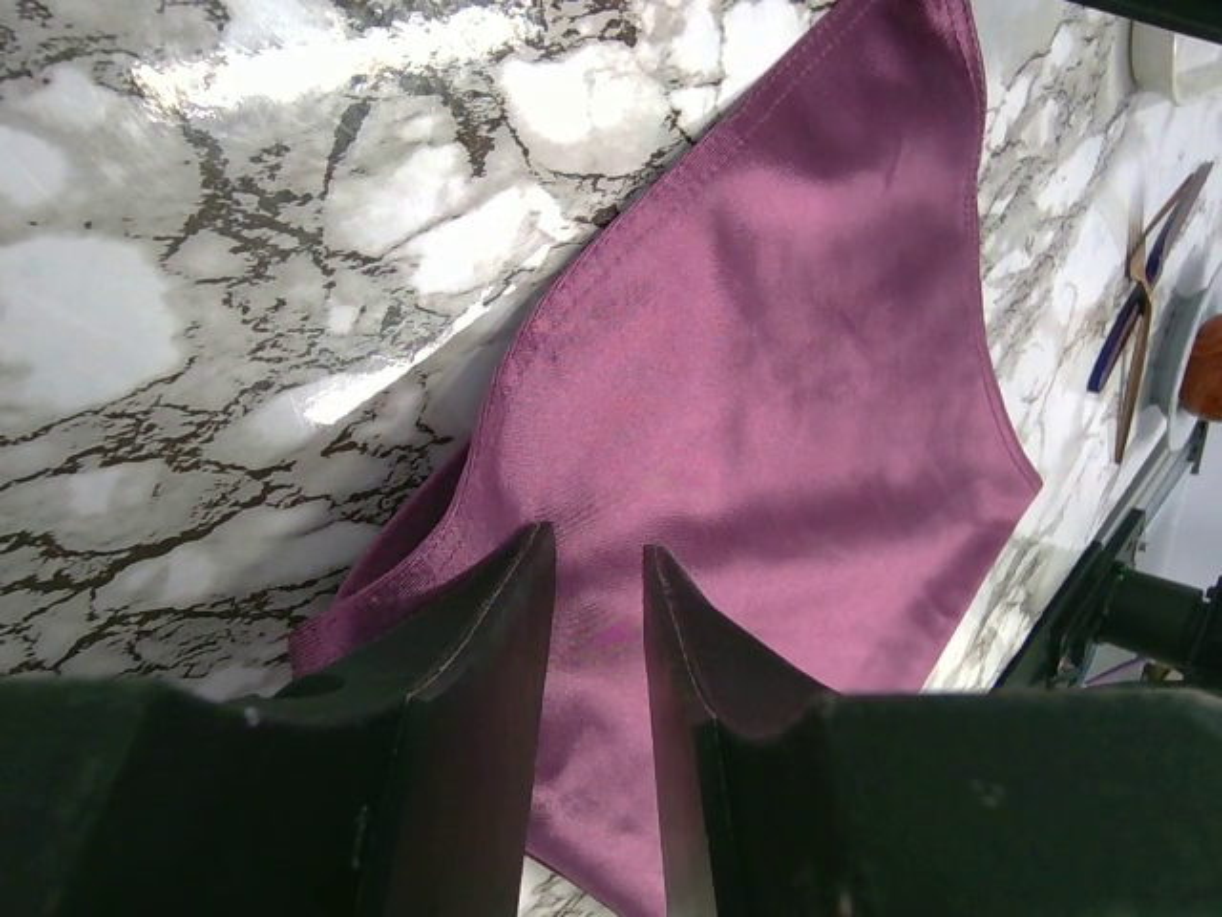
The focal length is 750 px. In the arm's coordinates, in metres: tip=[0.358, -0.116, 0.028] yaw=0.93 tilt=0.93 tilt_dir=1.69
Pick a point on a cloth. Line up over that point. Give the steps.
Cloth: pixel (753, 386)
Where the gripper would land: (558, 550)
Error right in the image ≈ 0.065 m
Error up in the image ≈ 0.026 m
Image right, in the arm's axes = (cos(yaw), sin(yaw)) = (cos(0.93), sin(0.93)) = (0.598, 0.802)
Image up, in the arm's axes = (-sin(yaw), cos(yaw)) = (-0.802, 0.598)
Move = error right × image right + error up × image up = 0.065 × (0.598, 0.802) + 0.026 × (-0.802, 0.598) = (0.018, 0.068) m
Goal = tip + move = (0.358, -0.116) + (0.018, 0.068) = (0.376, -0.048) m
Distance to move = √(0.018² + 0.068²) = 0.070 m
Lined up before moving (within 0.02 m)? 0.070 ≥ 0.02, so no
